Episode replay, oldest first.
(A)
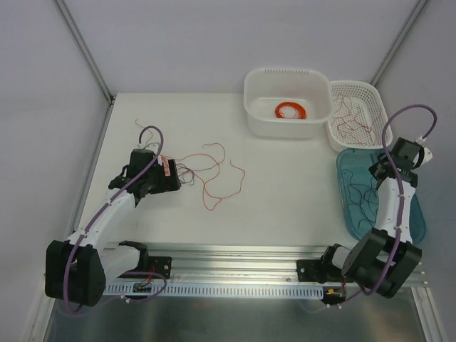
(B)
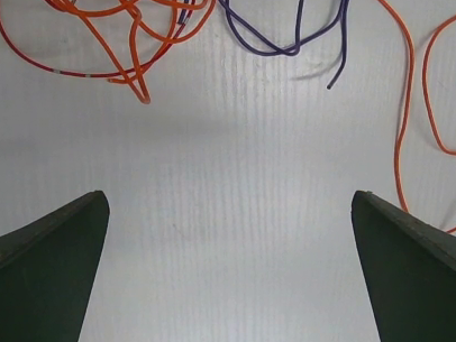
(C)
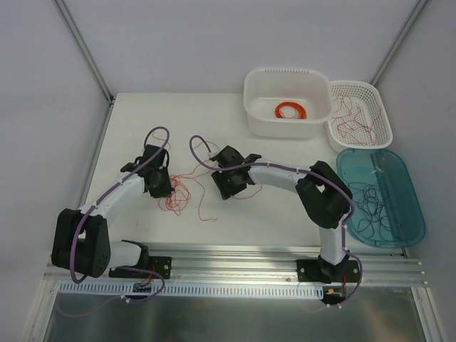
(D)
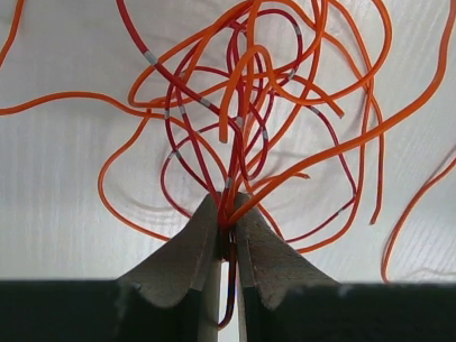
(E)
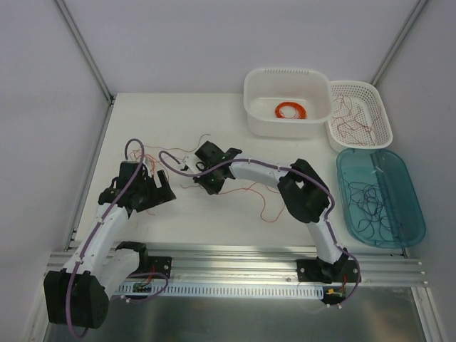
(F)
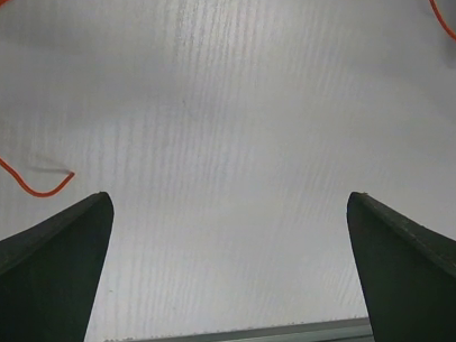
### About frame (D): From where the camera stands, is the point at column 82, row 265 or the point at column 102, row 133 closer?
point at column 102, row 133

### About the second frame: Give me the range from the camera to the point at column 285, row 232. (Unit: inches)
9

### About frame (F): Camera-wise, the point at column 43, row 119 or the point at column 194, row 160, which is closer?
point at column 43, row 119

